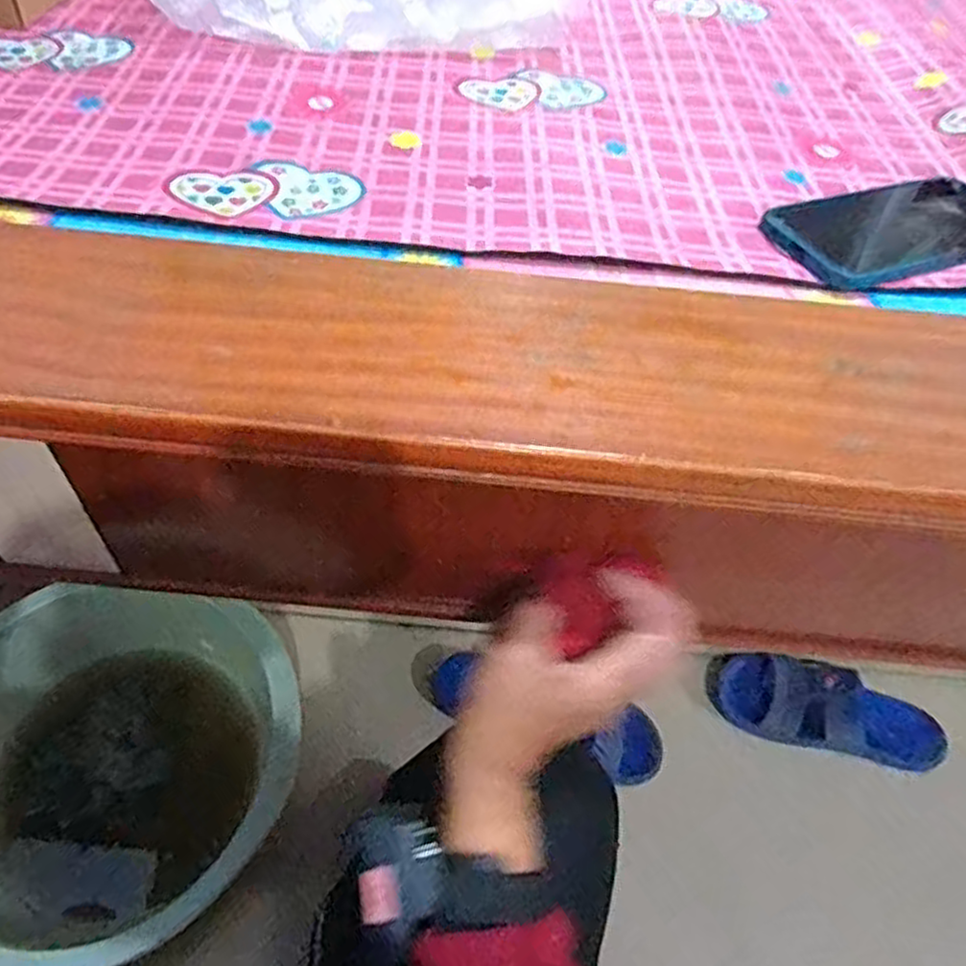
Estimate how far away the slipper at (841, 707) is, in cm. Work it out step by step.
Opposite edges: (705, 681), (947, 736)
Real size across the view ≈ 31.0 cm
Size in pixels = √((947 - 705)² + (736 - 681)²) = 248 px
Focal length ≈ 710 px
Distance from the camera = focal length × real size / size in pixels = 710 × 31.0 / 248 = 88.8 cm
